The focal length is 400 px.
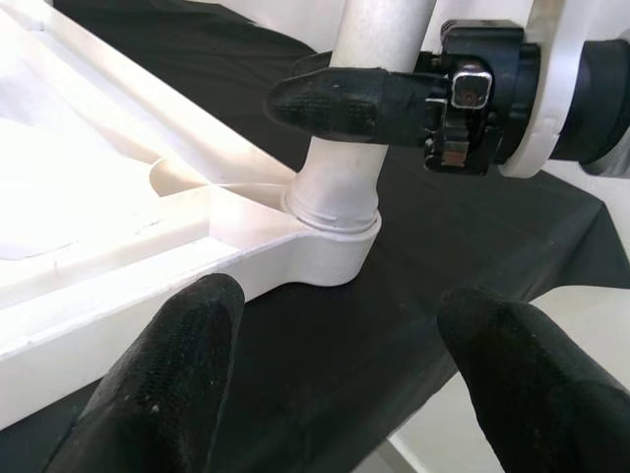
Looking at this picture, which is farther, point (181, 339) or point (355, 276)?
point (355, 276)

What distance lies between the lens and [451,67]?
0.146 m

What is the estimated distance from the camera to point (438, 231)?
358 mm

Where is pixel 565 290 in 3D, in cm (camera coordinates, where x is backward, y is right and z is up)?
(-55.4, 33.8, -7.3)

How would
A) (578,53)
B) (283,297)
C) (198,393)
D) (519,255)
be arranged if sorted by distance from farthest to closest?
1. (519,255)
2. (283,297)
3. (578,53)
4. (198,393)

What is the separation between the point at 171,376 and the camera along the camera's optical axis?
2.51 inches

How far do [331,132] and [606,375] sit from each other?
118 millimetres

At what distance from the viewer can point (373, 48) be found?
0.167 m

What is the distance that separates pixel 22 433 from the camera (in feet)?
0.501

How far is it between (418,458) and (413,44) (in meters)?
0.862

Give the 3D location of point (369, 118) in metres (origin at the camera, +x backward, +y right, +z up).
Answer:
(-0.148, 0.018, 0.043)

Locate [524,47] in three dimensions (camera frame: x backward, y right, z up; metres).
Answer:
(-0.143, 0.072, 0.067)

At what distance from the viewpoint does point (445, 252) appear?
33.3cm

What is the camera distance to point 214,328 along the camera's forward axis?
0.079m

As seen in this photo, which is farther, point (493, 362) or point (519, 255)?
point (519, 255)

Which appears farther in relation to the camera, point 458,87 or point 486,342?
point 458,87

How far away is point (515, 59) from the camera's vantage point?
0.140 meters

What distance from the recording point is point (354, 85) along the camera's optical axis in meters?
0.146

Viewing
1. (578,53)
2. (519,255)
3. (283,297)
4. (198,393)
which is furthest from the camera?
(519,255)

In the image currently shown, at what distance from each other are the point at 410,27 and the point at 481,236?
25.1 cm

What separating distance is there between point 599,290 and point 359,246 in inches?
17.84

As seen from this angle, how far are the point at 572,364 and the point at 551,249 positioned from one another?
38.0cm

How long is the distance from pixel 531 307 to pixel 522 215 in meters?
0.383
